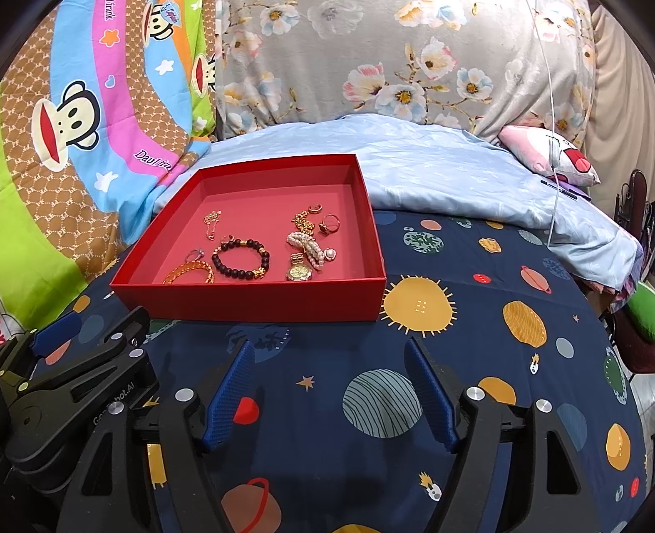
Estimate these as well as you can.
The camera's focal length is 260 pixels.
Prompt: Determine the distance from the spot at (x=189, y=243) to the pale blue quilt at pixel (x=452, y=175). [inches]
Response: Roughly 18.9 inches.

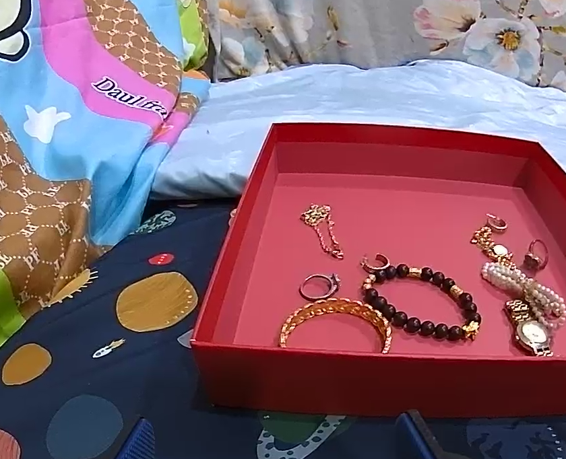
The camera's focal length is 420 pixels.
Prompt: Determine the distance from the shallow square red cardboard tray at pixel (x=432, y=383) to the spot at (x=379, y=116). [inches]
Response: Roughly 19.6 inches.

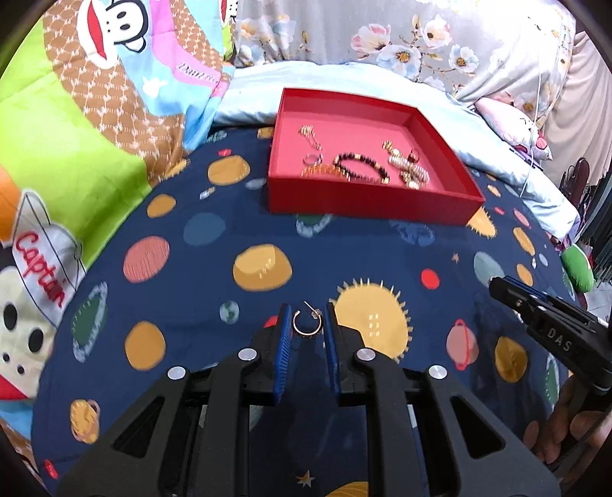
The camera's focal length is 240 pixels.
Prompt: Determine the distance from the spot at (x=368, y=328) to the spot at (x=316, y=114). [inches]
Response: Roughly 13.8 inches.

